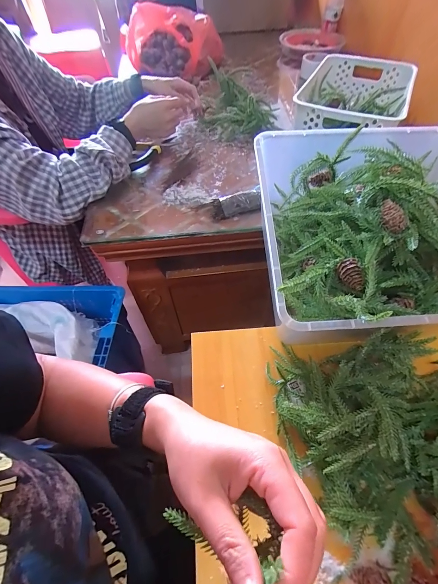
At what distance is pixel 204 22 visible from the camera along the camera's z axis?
3.169 ft

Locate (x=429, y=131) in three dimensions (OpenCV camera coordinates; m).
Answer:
(0.306, -0.229, 0.415)

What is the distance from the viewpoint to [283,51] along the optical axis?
1.175m

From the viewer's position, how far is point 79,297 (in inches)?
30.24

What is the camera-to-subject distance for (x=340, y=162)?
0.432 metres

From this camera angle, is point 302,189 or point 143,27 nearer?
point 302,189

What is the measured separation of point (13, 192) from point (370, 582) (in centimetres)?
76.9

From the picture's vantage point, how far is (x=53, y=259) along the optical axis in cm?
79.5

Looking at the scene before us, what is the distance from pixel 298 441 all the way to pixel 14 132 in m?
0.696

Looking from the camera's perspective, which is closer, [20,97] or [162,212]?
[162,212]

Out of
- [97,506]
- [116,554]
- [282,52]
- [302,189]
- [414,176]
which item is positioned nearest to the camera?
[116,554]

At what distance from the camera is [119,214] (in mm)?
554

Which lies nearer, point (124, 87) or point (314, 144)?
point (314, 144)

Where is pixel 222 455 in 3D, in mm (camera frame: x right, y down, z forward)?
(2, 99, 158)

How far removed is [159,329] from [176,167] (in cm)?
43.6

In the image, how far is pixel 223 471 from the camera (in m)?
0.154

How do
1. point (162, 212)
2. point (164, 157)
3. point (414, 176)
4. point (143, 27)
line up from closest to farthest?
point (414, 176) → point (162, 212) → point (164, 157) → point (143, 27)

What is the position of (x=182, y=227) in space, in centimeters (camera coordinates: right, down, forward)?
(-6.7, -11.5, 52.4)

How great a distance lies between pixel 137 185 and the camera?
0.607 meters

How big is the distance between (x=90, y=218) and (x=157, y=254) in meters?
0.157

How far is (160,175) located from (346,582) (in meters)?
0.701

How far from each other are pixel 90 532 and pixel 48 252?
2.424ft

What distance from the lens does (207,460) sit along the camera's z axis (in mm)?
160
